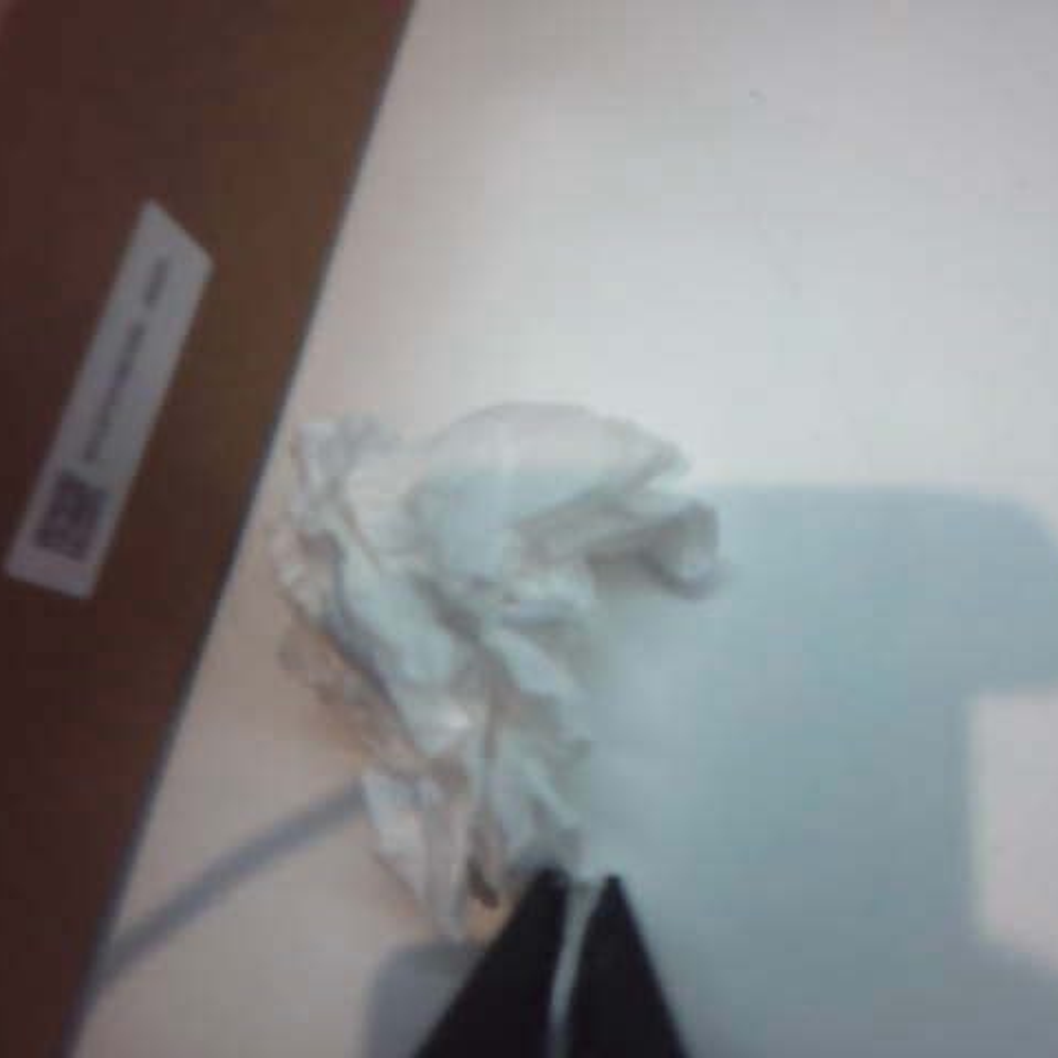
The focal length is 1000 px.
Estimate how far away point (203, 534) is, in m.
0.132
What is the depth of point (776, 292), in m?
0.140
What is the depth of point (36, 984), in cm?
11.6
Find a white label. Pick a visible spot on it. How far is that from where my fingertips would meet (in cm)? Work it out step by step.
Where the fingertips would meet: at (580, 916), depth ≈ 9.6 cm
White label: at (109, 397), depth ≈ 11.0 cm
Forward = object depth - fingertip depth = 11.0 - 9.6 = 1.4 cm
Right of the fingertips ≈ -5.3 cm
Down from the fingertips ≈ -5.1 cm
Straight-line distance = √(forward² + right² + down²) = √(1.4² + (-5.3)² + (-5.1)²) = 7.5 cm
